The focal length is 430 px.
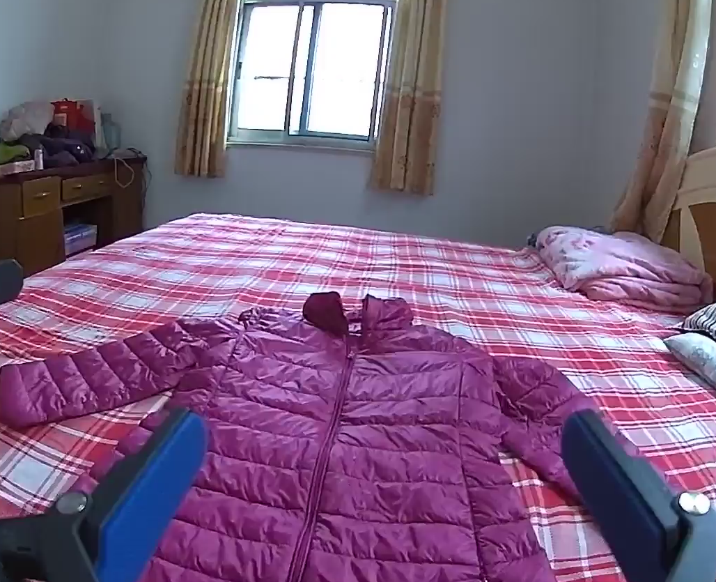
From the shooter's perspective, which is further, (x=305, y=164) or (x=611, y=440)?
(x=305, y=164)

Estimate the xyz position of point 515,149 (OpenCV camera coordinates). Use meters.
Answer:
(0.895, -0.810, 2.224)

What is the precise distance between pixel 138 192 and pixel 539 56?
2.63m

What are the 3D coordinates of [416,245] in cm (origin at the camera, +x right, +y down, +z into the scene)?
(20.1, -15.7, 146.4)

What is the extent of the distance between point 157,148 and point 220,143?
1.639ft

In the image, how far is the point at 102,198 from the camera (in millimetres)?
2230

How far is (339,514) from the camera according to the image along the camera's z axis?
0.34 meters

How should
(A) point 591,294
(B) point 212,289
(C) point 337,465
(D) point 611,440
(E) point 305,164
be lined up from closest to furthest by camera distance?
(D) point 611,440, (C) point 337,465, (B) point 212,289, (A) point 591,294, (E) point 305,164

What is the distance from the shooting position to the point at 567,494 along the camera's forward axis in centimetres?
37.6

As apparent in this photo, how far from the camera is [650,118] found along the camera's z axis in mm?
1232

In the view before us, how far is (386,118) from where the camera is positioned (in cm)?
221.9

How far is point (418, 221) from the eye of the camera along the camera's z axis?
7.985 feet

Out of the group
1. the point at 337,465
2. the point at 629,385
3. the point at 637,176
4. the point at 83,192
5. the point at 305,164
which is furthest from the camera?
the point at 305,164

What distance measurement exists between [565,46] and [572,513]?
2543mm

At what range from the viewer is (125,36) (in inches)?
89.25

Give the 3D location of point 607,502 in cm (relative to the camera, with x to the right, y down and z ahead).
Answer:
(5.7, 4.9, 7.7)

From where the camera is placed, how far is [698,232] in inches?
42.78

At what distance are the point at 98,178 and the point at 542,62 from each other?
8.709 feet

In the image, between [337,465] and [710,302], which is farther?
[710,302]

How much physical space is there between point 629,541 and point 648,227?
1.75 m

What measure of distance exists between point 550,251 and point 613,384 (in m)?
0.74

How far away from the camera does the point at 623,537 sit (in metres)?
0.07

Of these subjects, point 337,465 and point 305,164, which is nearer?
point 337,465
